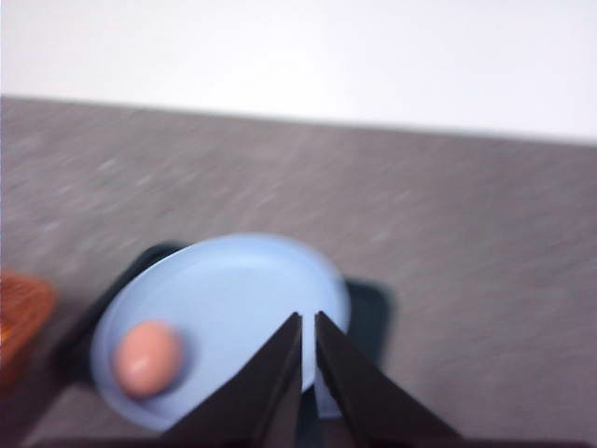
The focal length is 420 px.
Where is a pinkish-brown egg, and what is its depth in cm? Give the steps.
Position in the image: (147, 357)
Opposite edges: (124, 336), (170, 382)
Apparent size = √((170 − 124)² + (382 − 336)²) = 65 px
Actual size ≈ 4.9 cm
Distance = focal length × actual size / apparent size = 420 × 4.9 / 65 = 31.7 cm
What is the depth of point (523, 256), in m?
0.444
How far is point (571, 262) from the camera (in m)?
0.435
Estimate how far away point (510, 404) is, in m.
0.318
